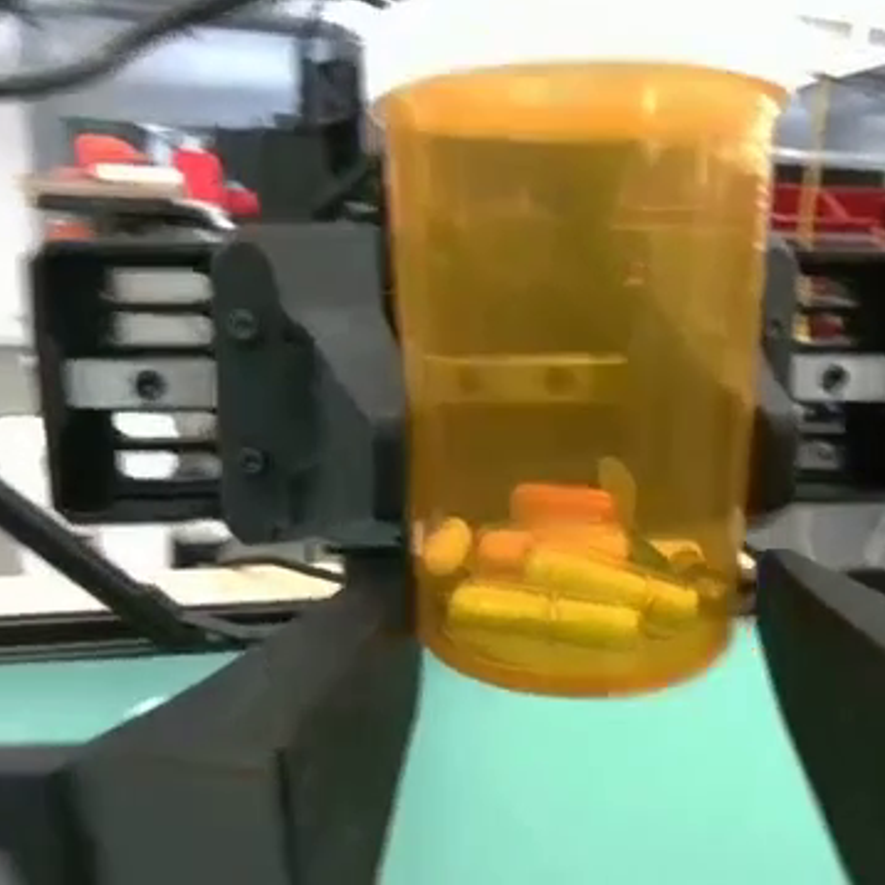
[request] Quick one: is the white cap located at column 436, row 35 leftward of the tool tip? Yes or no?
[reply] yes
